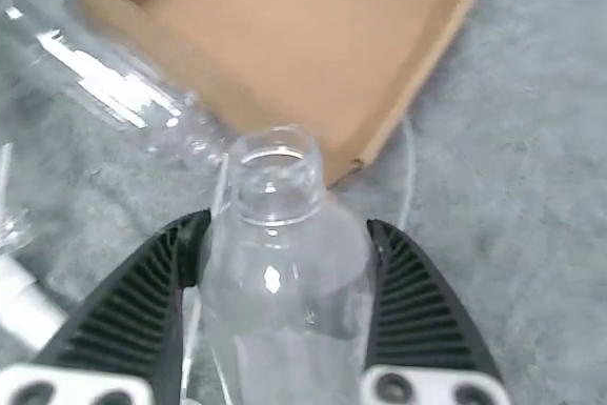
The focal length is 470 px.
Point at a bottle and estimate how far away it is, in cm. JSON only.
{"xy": [287, 265], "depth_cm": 10.8}
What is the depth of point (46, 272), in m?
0.214
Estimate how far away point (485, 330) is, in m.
0.239
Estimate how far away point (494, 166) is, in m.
0.266
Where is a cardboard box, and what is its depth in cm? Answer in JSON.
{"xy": [320, 34], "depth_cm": 27.2}
